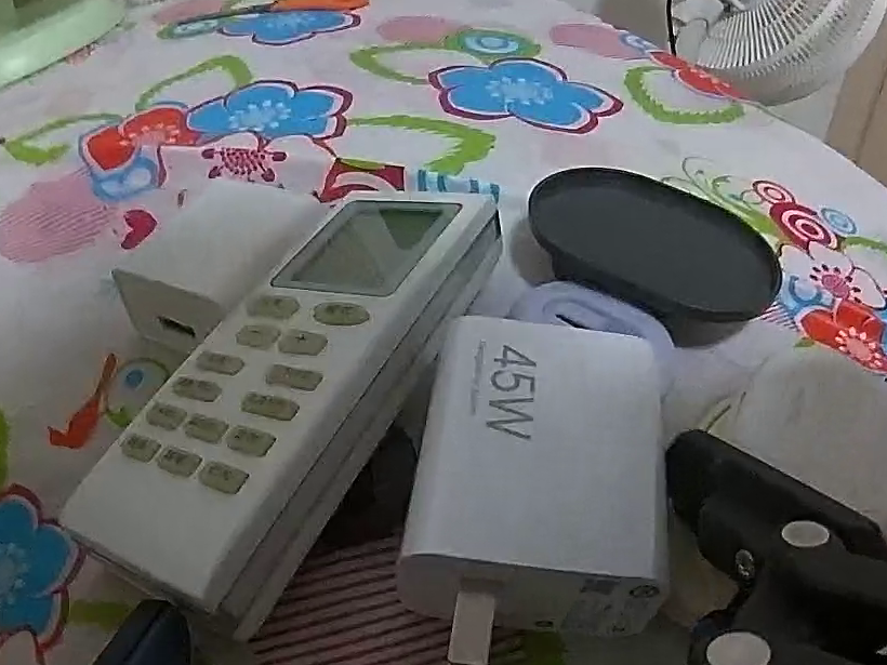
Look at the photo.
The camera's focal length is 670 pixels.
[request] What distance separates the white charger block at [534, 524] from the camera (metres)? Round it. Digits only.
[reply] 0.11
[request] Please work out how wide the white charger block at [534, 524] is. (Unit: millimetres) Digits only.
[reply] 44
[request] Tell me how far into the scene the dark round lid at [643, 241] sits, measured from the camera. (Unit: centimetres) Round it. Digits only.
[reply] 17
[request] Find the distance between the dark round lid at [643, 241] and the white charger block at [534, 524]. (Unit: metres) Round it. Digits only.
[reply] 0.10
